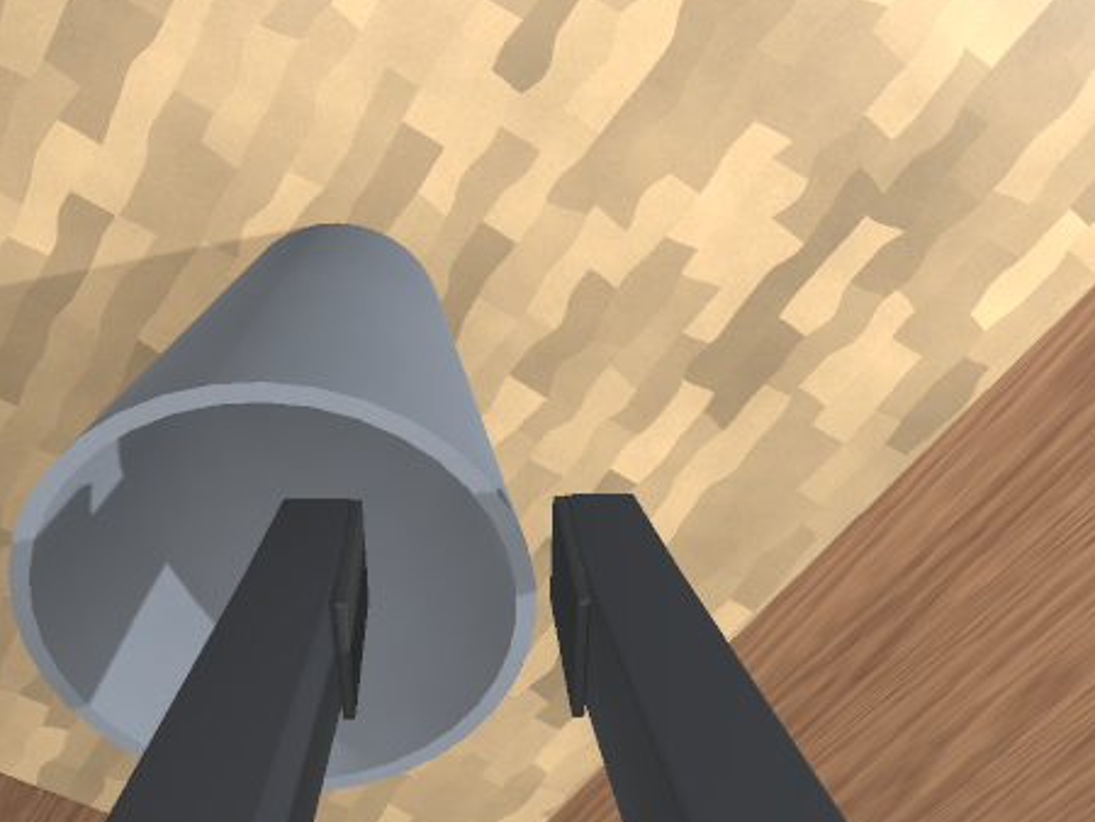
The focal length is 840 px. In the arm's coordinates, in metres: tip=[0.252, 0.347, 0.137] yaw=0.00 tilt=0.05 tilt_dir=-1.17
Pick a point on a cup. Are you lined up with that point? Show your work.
Cup: pixel (225, 473)
Spot straight below the gripper: (447, 381)
Error right in the picture ~ -0.051 m
Error up in the picture ~ -0.032 m
Picture right, in the arm's axes = (cos(yaw), sin(yaw)) = (cos(0.00), sin(0.00)) = (1.000, 0.000)
Picture up, in the arm's axes = (-sin(yaw), cos(yaw)) = (0.000, 1.000)
Move = error right * picture right + error up * picture up = -0.051 * (1.000, 0.000) + (-0.032) * (0.000, 1.000) = (-0.051, -0.032) m
Target = tip + move = (0.252, 0.347) + (-0.051, -0.032) = (0.201, 0.315) m
Distance to move = sqrt((-0.051)**2 + (-0.032)**2) = 0.060 m
Lined up (within 0.02 m)? 0.060 >= 0.02, so no
